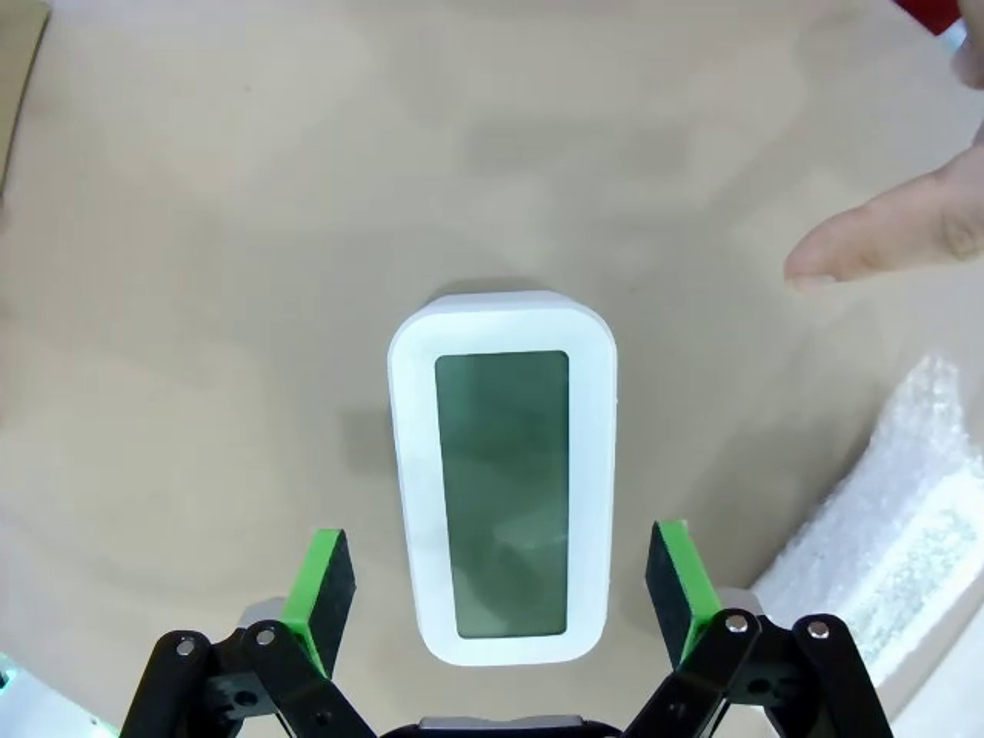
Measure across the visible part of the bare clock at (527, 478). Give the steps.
Real size ~ 6.9 cm
Edge pixels: (398, 478), (612, 478)
Size in pixels = 612 - 398 = 214 px
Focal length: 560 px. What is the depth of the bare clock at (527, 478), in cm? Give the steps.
Distance from the camera = focal length * real size / size in pixels = 560 * 6.9 / 214 = 18.1 cm
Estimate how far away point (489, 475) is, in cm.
17.8
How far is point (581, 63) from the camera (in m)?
0.183
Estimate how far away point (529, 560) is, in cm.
18.7
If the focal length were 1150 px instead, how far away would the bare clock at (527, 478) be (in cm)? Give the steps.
Distance from the camera = focal length * real size / size in pixels = 1150 * 6.9 / 214 = 37.1 cm
